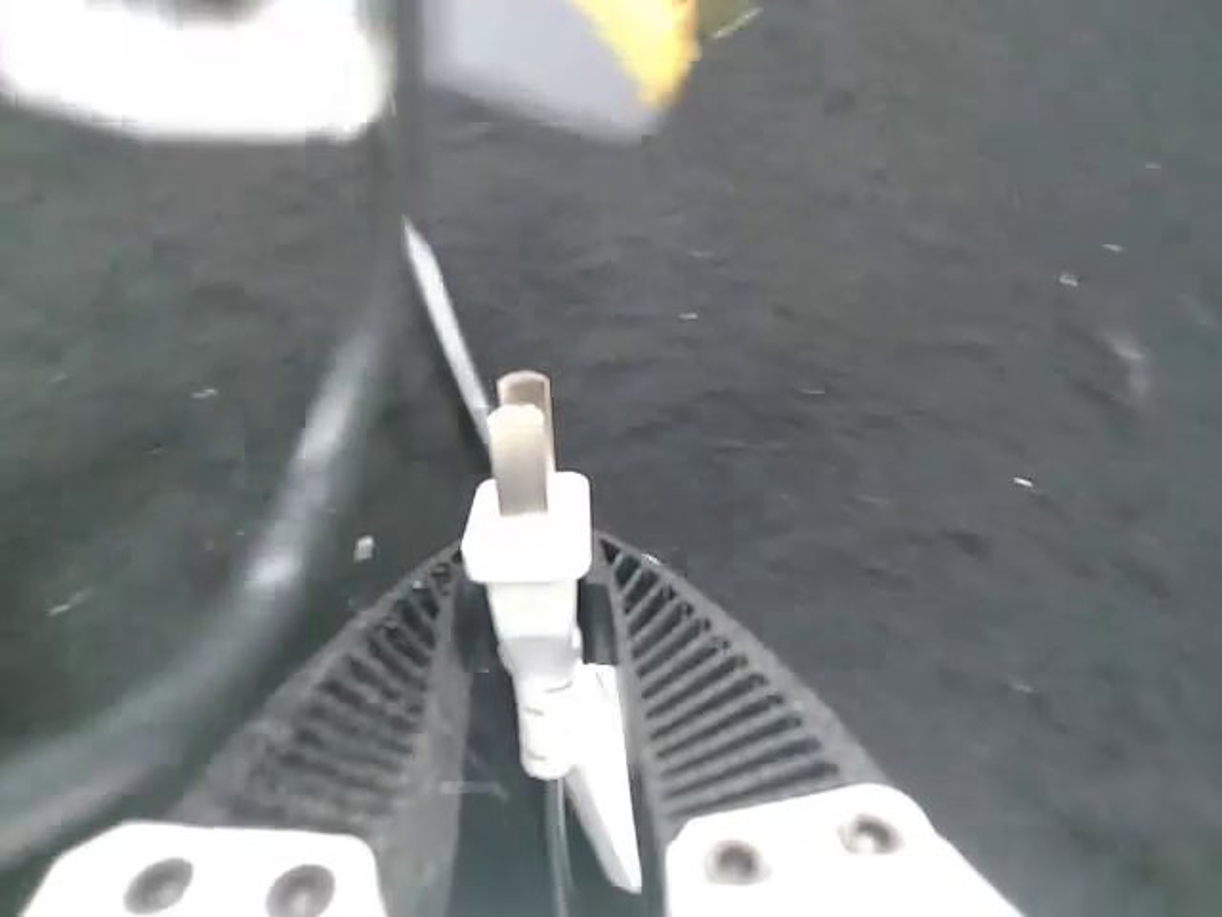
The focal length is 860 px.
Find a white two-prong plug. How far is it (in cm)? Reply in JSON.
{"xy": [526, 505], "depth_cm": 10.7}
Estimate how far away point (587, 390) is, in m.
0.179
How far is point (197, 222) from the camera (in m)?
0.173
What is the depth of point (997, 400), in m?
0.203
